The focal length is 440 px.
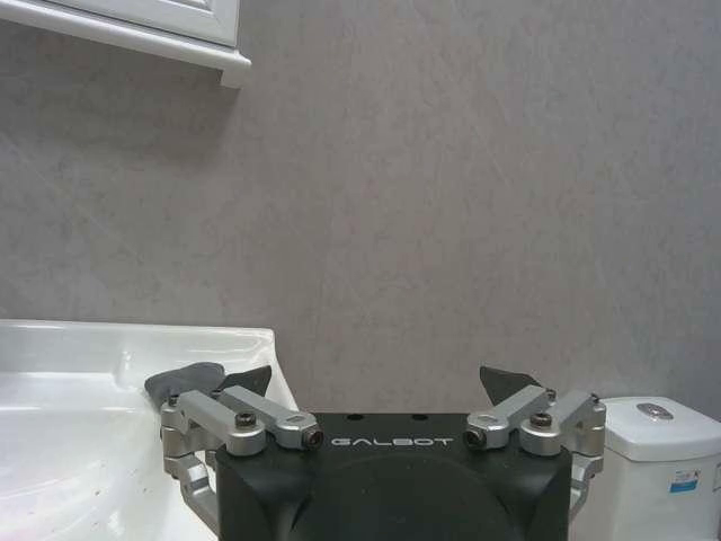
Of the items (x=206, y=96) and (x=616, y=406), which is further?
(x=616, y=406)

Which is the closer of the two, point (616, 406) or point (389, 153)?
point (389, 153)

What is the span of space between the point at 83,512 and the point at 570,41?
1052 mm

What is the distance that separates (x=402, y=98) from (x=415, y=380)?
0.512 m

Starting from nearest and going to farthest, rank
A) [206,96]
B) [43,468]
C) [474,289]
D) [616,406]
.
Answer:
[43,468]
[206,96]
[474,289]
[616,406]

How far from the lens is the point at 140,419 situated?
554 mm

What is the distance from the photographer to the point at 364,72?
27.72 inches

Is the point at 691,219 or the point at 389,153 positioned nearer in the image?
the point at 389,153

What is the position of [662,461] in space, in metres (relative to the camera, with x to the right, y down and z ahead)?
(0.596, 0.364, 0.843)

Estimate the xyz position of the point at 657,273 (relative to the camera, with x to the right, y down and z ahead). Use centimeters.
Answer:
(70.1, -0.1, 101.0)

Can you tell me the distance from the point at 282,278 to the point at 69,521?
40.8 cm

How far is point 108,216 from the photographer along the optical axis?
0.620 m

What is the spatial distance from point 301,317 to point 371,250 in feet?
0.544

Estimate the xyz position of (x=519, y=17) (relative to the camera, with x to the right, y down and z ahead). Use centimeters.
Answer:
(29.4, -46.0, 77.8)

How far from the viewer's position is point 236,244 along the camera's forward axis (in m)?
0.688

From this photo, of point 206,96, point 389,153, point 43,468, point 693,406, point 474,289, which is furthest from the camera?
point 693,406

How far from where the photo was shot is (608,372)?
1.012 m

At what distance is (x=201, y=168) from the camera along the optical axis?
2.132 feet

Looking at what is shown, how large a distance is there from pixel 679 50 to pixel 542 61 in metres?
0.357

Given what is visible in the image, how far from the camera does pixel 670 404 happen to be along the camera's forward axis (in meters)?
1.003

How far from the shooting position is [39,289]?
60.7 centimetres

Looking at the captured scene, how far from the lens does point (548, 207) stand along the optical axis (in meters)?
0.874

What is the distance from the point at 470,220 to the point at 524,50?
0.323m
